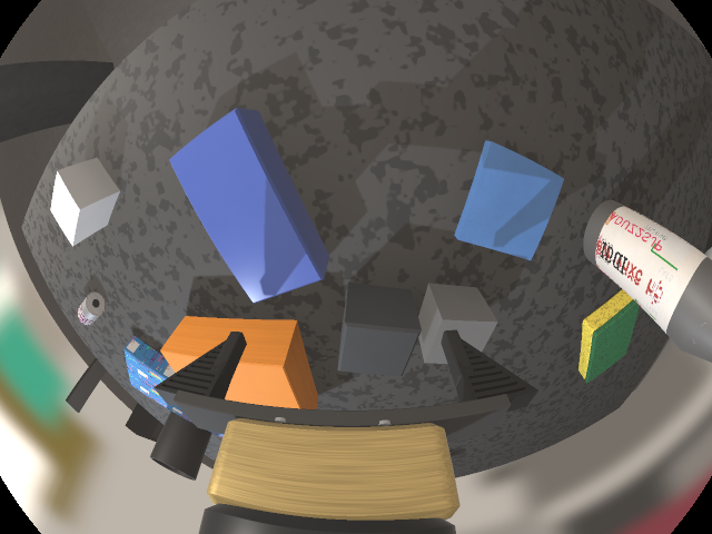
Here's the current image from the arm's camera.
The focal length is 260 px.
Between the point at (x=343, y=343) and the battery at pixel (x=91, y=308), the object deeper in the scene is the battery at pixel (x=91, y=308).
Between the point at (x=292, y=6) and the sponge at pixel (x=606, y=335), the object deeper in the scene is the sponge at pixel (x=606, y=335).
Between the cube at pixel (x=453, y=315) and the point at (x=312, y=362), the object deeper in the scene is the point at (x=312, y=362).
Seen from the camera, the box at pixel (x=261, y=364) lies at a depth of 138 millimeters.
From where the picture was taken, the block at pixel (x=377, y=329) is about 125 millimeters away.
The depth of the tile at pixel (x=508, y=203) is 122 millimeters.
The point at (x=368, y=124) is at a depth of 113 millimeters.
